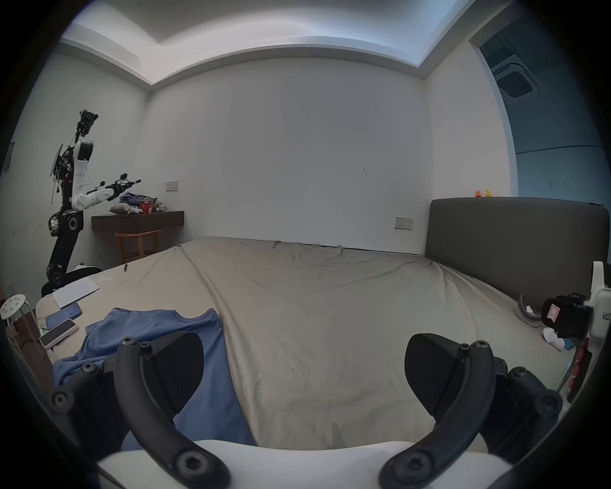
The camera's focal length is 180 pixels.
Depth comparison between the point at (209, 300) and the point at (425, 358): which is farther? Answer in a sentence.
The point at (209, 300) is farther.
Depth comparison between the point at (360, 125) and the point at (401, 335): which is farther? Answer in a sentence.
The point at (360, 125) is farther.
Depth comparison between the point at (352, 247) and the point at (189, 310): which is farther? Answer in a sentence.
The point at (352, 247) is farther.
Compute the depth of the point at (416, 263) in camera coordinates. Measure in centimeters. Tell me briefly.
Somewhere near 108.0 cm.
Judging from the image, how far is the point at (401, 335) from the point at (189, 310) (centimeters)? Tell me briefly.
57.0 cm
